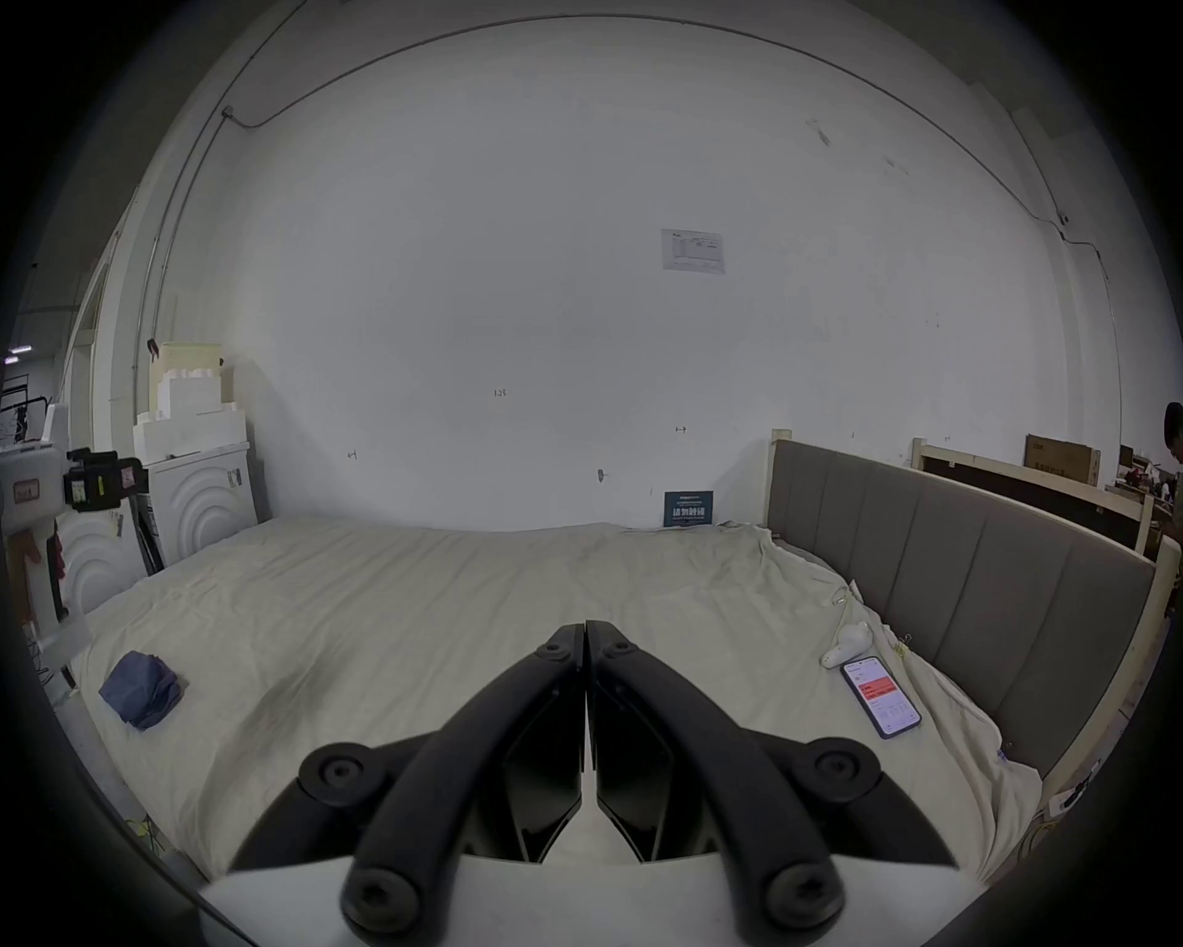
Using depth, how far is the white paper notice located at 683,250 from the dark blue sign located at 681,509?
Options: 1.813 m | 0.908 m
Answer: 0.908 m
